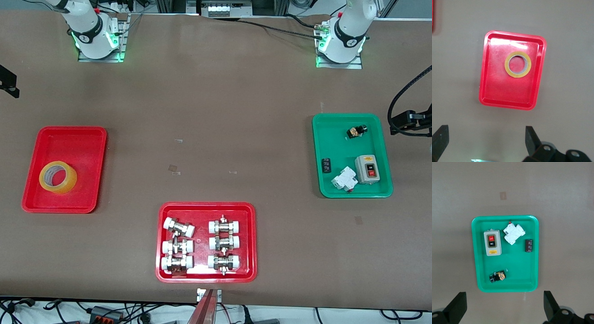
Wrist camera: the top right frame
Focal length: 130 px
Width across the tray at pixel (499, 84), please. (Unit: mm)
Approximately 265 millimetres
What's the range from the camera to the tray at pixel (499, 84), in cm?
Approximately 61.5 centimetres
